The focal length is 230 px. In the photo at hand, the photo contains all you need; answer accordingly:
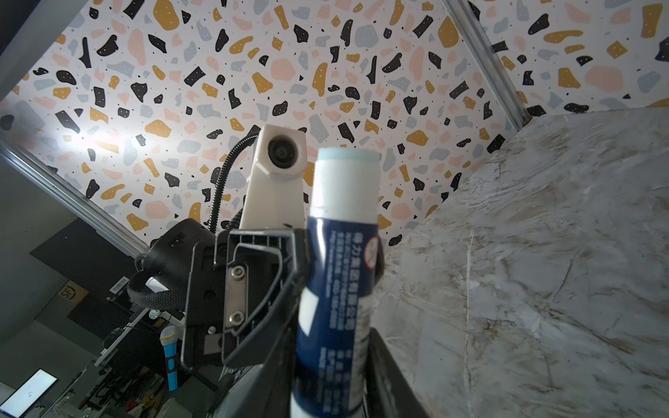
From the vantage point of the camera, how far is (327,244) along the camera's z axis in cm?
7.5

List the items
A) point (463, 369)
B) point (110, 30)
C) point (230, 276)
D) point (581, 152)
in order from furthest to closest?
point (110, 30) > point (581, 152) > point (463, 369) > point (230, 276)

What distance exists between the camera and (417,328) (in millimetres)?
445

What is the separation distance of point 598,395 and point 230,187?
743 millimetres

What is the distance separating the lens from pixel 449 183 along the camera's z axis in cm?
72.0

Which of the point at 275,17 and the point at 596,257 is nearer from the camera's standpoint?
the point at 596,257

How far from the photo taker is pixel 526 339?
317 mm

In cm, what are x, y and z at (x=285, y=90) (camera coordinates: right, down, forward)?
(-11.8, -29.1, 62.8)

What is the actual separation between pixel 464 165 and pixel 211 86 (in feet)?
2.444

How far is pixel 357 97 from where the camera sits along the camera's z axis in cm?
64.5

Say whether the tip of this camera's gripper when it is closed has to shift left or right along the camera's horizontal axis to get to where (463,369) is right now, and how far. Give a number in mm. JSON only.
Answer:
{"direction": "right", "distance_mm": 199}

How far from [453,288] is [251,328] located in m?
0.450

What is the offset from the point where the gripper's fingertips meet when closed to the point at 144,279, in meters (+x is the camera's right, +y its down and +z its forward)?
(-0.154, 0.006, 0.102)

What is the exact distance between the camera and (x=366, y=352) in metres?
0.079

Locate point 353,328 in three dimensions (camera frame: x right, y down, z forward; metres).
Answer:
(0.008, 0.036, 0.075)

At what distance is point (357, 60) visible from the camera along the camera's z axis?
62.3 centimetres

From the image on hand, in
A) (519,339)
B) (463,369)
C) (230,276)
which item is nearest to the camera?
(230,276)

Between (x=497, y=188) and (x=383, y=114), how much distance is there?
0.333m

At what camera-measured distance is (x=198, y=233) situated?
0.212 meters

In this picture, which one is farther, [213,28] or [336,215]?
[213,28]

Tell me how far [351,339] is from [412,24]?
0.749 metres

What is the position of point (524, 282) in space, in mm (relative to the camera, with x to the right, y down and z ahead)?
(307, 111, 368)

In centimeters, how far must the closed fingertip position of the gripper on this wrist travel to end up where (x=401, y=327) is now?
44.1

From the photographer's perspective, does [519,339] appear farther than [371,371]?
Yes

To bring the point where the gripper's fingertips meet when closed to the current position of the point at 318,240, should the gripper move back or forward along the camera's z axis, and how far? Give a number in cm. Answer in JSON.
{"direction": "back", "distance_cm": 1.8}

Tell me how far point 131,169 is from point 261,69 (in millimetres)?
428

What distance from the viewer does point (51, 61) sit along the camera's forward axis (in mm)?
564
